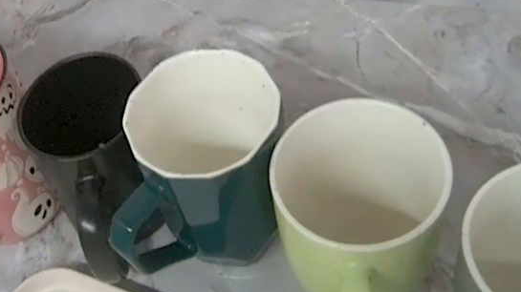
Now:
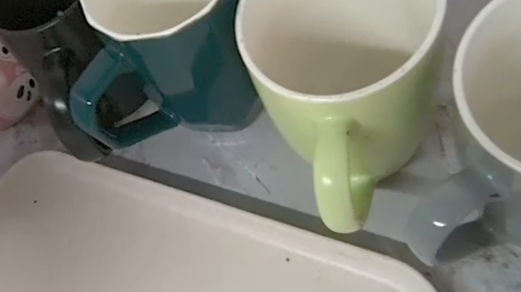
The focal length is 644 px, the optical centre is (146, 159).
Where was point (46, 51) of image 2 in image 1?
[81, 177]
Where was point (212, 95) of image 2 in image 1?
[228, 233]
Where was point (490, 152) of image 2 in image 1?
out of view
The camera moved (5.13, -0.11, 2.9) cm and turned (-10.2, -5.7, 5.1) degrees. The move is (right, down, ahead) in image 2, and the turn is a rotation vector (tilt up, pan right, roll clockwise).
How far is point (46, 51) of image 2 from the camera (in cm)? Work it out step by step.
In image 1: (81, 177)
Lens distortion: small, but non-square pixels can throw off triangulation
Depth by eye ≈ 34.4 cm
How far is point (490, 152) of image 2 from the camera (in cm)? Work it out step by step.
In image 1: out of view, so can't triangulate
Depth by eye ≈ 21.3 cm
